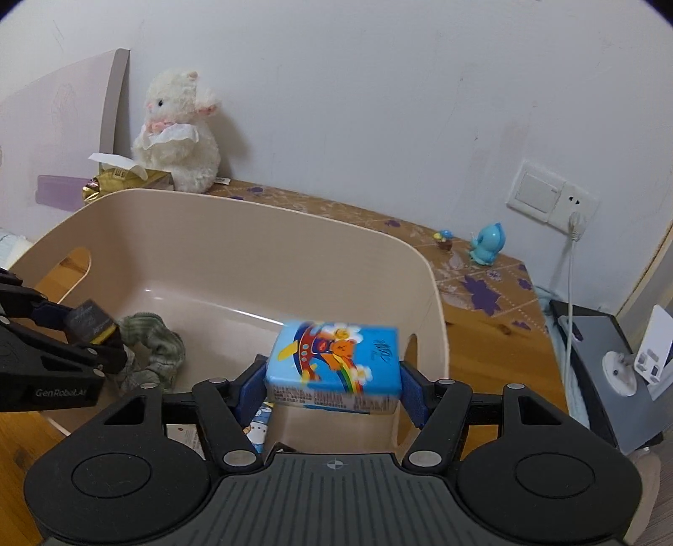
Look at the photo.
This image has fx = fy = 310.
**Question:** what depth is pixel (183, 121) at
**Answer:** Somewhere near 40.4 cm.

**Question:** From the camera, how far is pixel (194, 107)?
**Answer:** Depth: 39.5 cm.

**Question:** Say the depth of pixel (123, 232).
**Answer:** Approximately 25.6 cm.

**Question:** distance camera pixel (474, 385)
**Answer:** About 28.7 cm.

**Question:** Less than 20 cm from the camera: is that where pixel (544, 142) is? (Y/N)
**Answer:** N

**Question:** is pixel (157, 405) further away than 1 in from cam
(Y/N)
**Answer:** Y

